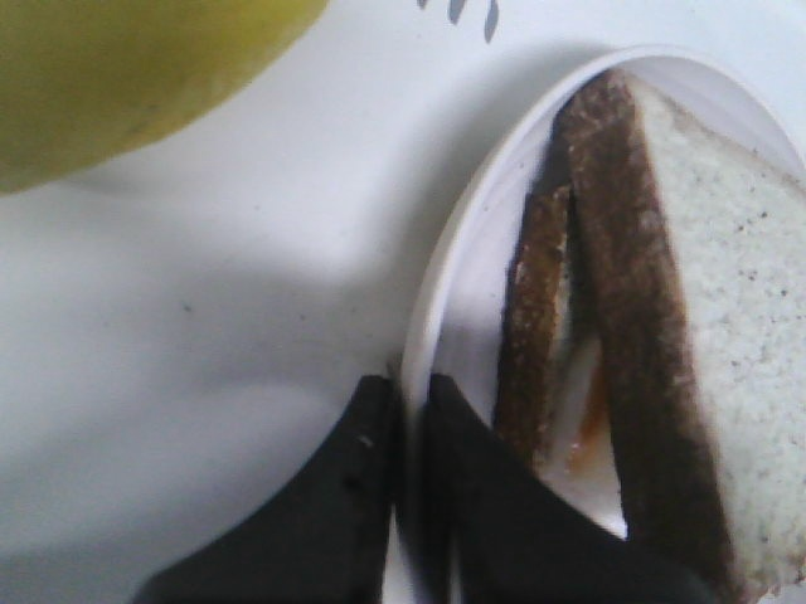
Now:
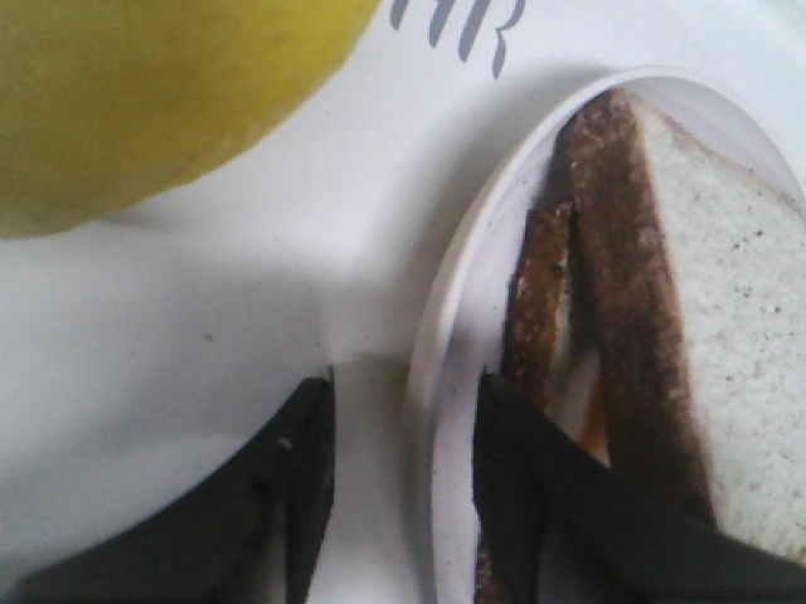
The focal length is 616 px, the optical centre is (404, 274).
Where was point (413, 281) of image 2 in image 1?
[403, 262]
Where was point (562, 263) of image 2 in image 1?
[561, 248]
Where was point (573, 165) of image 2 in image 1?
[571, 149]
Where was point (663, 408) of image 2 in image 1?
[667, 395]
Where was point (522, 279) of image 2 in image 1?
[520, 265]
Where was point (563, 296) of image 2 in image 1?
[562, 281]
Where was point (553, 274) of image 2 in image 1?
[552, 259]
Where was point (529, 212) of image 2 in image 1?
[527, 196]
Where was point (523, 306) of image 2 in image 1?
[522, 292]
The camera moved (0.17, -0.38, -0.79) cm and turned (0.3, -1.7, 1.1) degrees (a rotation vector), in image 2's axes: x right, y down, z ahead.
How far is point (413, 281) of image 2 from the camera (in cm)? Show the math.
Match in image 1: (403, 262)
Lens distortion: small
Corrected for the turn = (403, 262) rotated by (-0.3, 1.7, -1.1) degrees = (421, 265)
Disparity in y = 265 − 281 = -16 px
Pixels from centre = 265 − 274 = -9 px
Depth = (focal length × move down − pixels from centre × move ahead) ÷ disparity = (616 × (-0.38) − (-9) × (-0.79)) ÷ (-16) = (-234.08 − 7.11) ÷ (-16) = -241.19 ÷ (-16) = 15.1 cm
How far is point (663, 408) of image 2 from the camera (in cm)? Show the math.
Match in image 1: (667, 395)
Lens distortion: small
Corrected for the turn = (667, 395) rotated by (-0.3, 1.7, -1.1) degrees = (692, 395)
Disparity in x = 692 − 663 = 29 px
Pixels from centre = 692 − 404 = 288 px
Depth = (focal length × move right − pixels from centre × move ahead) ÷ disparity = (616 × 0.17 − 288 × (-0.79)) ÷ 29 = (104.72 − (-227.52)) ÷ 29 = 332.24 ÷ 29 = 11.5 cm
